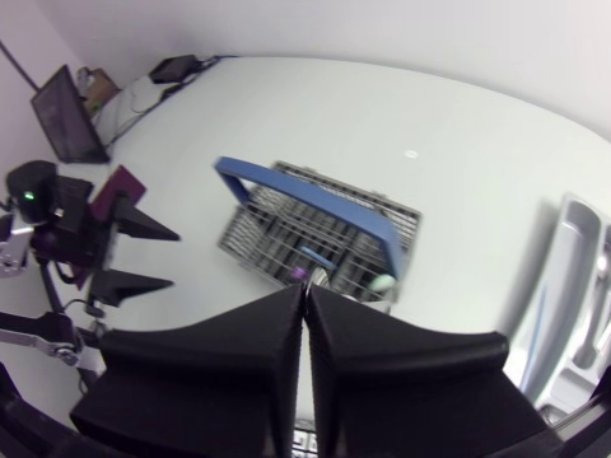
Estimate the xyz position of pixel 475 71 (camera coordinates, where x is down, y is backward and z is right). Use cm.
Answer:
(-35.4, -50.4, 38.8)

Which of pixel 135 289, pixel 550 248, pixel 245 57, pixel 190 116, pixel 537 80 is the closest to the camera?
pixel 135 289

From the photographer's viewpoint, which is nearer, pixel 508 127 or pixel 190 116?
pixel 508 127

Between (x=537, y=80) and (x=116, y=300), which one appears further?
(x=537, y=80)

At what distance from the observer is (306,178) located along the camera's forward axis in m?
0.377

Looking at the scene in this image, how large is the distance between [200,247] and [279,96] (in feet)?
1.381

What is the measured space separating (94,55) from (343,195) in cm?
222.2

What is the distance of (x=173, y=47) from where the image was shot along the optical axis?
0.985 m

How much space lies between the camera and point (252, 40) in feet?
2.538

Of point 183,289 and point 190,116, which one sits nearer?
point 183,289

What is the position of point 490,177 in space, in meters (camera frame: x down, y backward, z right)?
(-0.085, -0.419, 0.318)

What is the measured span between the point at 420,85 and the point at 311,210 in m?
0.437

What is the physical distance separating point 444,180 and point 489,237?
0.411 feet

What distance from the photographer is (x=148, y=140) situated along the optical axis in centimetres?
78.7

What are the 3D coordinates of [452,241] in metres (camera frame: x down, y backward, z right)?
(0.020, -0.397, 0.221)

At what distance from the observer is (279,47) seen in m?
0.758

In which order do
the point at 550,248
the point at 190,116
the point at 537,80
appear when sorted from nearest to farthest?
the point at 550,248, the point at 537,80, the point at 190,116

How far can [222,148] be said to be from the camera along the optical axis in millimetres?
643

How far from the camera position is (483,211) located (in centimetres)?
39.9

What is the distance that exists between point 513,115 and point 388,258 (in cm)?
49.6

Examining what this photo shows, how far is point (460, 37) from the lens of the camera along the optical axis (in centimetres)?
45.2

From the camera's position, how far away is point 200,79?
2.856ft

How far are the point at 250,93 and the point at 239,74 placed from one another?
0.472ft
